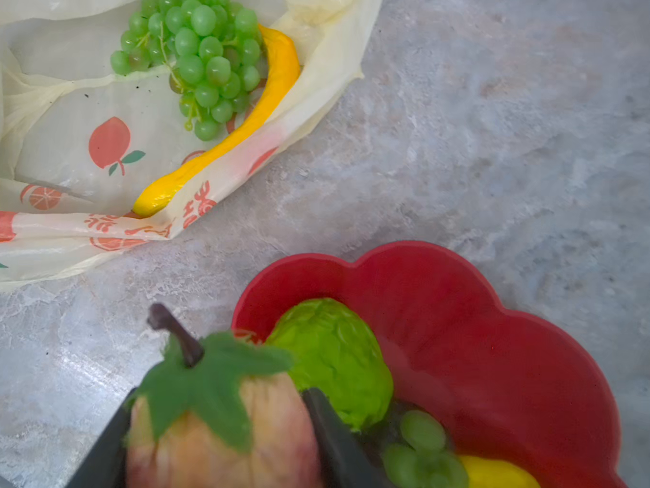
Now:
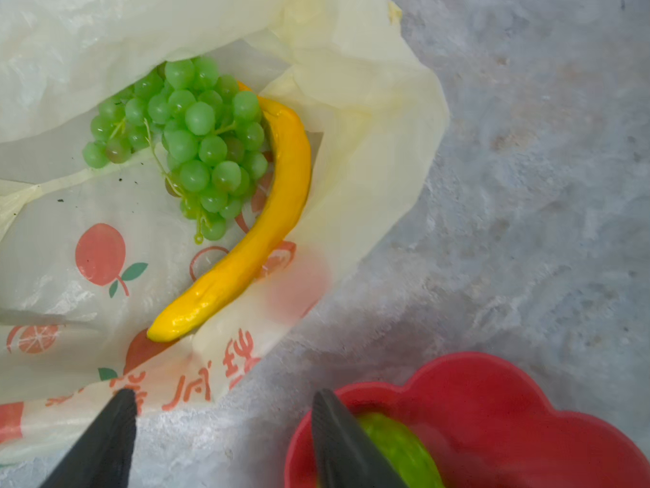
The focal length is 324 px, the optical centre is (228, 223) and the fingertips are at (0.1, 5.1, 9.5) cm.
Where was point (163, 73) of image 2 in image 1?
out of view
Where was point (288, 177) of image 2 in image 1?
[275, 87]
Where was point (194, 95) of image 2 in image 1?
[202, 4]
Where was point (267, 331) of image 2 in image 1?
[223, 181]
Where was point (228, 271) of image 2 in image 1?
[208, 156]
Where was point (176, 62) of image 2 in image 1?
out of view
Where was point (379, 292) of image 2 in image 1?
[354, 210]
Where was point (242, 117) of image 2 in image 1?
[242, 31]
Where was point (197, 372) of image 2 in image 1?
[164, 227]
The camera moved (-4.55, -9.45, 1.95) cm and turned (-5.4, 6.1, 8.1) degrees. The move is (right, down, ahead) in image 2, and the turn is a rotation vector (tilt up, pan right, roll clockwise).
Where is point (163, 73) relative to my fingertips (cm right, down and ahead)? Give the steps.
Same point in image 1: out of view, so can't triangulate
Depth by eye ≈ 21.4 cm
Right of the camera ≈ -4.3 cm
Down from the camera ≈ -9.2 cm
From the fingertips = (right, down, depth) − fingertips = (-4.3, -9.2, 21.4) − (0.1, 5.1, 9.5) = (-4.4, -14.3, 11.9) cm
If I closed now, would that point be between the fingertips? no
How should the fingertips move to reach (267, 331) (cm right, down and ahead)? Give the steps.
Same point in image 1: (223, 181)
Lens distortion: small
With the camera's turn undone = (223, 181) rotated by (5.4, -6.1, -8.1) degrees = (180, 153)
Disparity in y = 153 − 331 = -178 px
Pixels from centre = 153 − 223 = -70 px
Depth = (focal length × move down − pixels from centre × move ahead) / disparity = (324 × (-9.45) − (-70) × 1.95) / (-178) = (-3061.8 − (-136.5)) / (-178) = -2925.3 / (-178) = 16.4 cm
Right of the camera ≈ 2.0 cm
Down from the camera ≈ 5.2 cm
From the fingertips = (right, down, depth) − fingertips = (2.0, 5.2, 16.4) − (0.1, 5.1, 9.5) = (1.9, 0.1, 6.9) cm
If I closed now, would that point be between the fingertips? no
